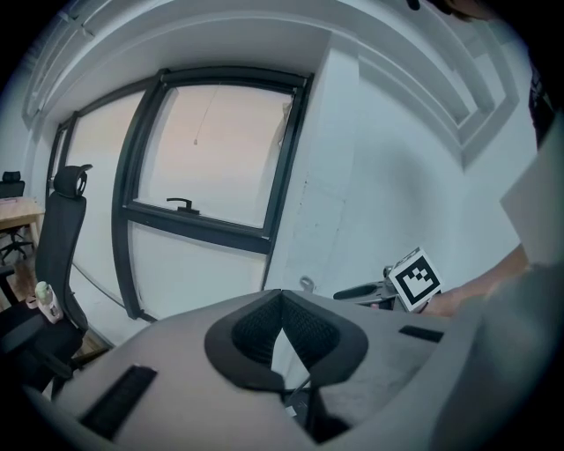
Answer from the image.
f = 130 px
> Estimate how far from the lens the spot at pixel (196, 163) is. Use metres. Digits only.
0.557
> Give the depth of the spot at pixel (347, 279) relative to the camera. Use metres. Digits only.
0.369
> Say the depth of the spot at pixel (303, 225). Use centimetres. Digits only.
28.6
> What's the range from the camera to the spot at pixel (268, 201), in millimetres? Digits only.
618
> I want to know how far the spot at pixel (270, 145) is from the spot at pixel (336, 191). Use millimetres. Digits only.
464
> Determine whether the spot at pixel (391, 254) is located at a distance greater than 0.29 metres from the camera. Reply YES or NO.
YES
